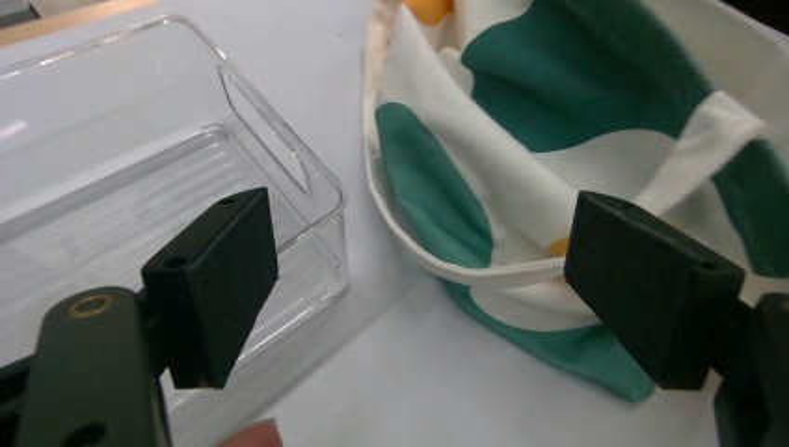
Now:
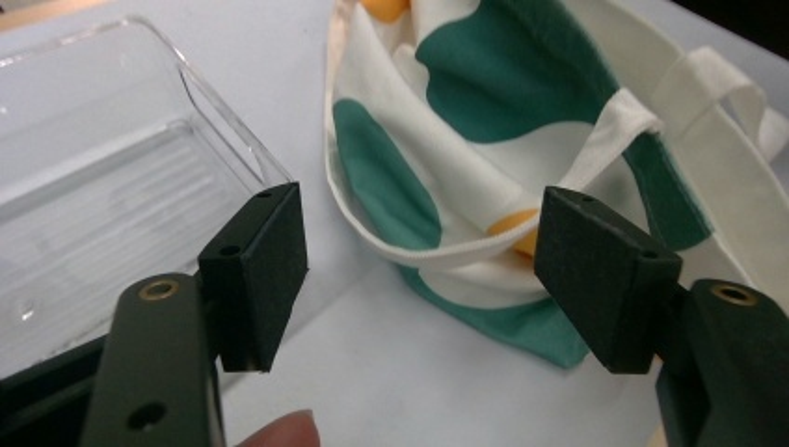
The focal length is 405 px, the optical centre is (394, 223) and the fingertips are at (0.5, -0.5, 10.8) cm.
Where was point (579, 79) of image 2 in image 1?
[651, 82]
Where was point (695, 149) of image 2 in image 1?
out of view
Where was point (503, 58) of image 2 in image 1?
[559, 61]
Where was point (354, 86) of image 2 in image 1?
[401, 89]
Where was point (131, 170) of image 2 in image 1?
[161, 176]
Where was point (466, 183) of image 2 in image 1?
[526, 195]
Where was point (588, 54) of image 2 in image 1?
[669, 54]
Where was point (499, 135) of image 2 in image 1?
[552, 143]
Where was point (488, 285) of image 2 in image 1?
[545, 307]
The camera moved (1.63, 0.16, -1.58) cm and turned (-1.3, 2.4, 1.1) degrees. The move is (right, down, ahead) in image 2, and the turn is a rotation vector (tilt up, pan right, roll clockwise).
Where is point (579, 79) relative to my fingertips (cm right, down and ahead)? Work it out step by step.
Match in image 1: (651, 82)
Lens distortion: small
Without the rotation = (651, 82) rotated by (1.3, -2.4, -1.1) degrees = (627, 71)
Disparity in x = 627 - 579 = 48 px
Pixels from centre = 627 - 394 = 233 px
Depth = (focal length * move right - pixels from centre * move ahead) / disparity = (405 * 1.63 - 233 * (-1.58)) / 48 = (660.15 - (-368.14)) / 48 = 1028.29 / 48 = 21.4 cm
Right of the camera = (x - centre x) * depth / focal length = (579 - 394) * 21.4 / 405 = 9.8 cm
Down from the camera = (y - centre y) * depth / focal length = (79 - 223) * 21.4 / 405 = -7.6 cm
Offset = (right, down, depth) - fingertips = (9.8, -7.6, 21.4) - (0.5, -0.5, 10.8) = (9.3, -7.1, 10.6) cm
Between the fingers? no
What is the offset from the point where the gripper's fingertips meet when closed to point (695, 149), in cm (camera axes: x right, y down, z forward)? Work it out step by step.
Match in image 1: out of view, so can't triangulate
Depth by eye ~ 17.1 cm
Right of the camera = (x - centre x) * depth / focal length = (695 - 394) * 17.1 / 405 = 12.7 cm
Down from the camera = (y - centre y) * depth / focal length = (149 - 223) * 17.1 / 405 = -3.1 cm
Offset = (right, down, depth) - fingertips = (12.7, -3.1, 17.1) - (0.5, -0.5, 10.8) = (12.2, -2.6, 6.3) cm
Between the fingers? no
